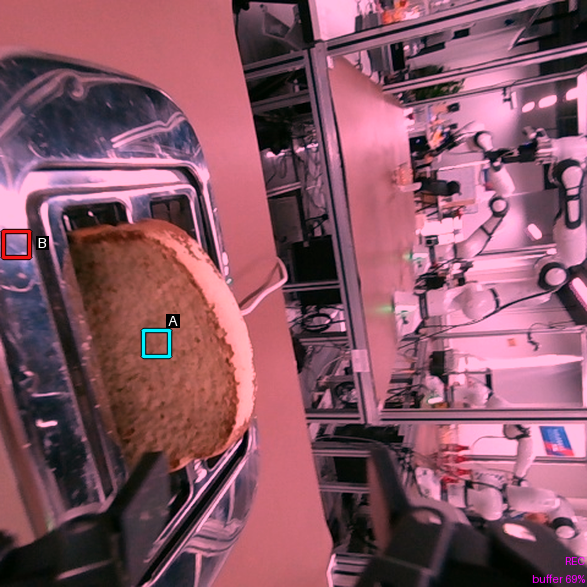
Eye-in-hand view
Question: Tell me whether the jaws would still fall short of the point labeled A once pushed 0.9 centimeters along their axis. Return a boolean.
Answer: True

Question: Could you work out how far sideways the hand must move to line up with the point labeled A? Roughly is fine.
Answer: Left: 4 centimeters

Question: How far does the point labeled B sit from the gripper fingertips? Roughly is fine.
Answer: Around 11 centimeters

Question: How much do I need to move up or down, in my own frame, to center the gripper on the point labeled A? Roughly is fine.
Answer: Up: 4 centimeters

